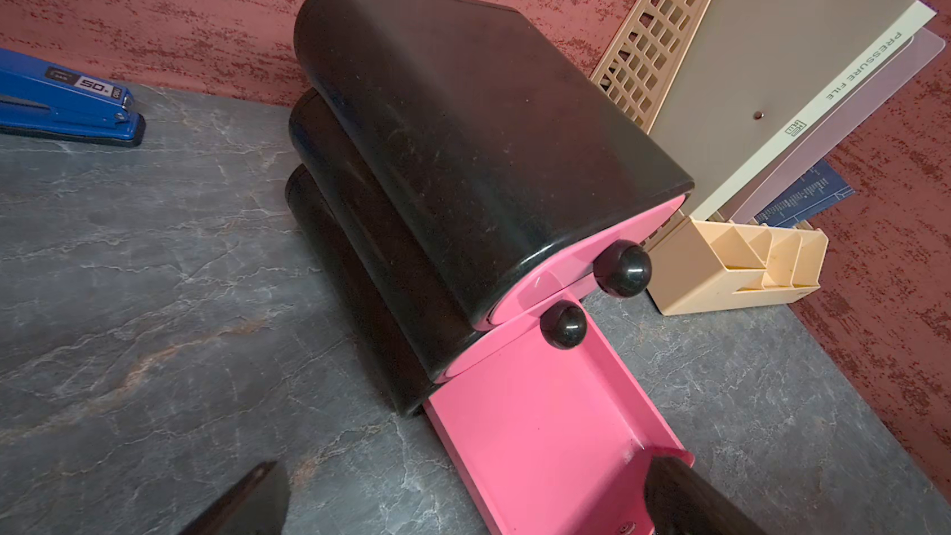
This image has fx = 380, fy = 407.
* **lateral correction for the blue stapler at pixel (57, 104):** left
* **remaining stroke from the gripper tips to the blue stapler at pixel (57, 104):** 0.236 m
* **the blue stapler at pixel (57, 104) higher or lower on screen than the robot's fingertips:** higher
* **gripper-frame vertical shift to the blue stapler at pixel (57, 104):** up: 0.059 m
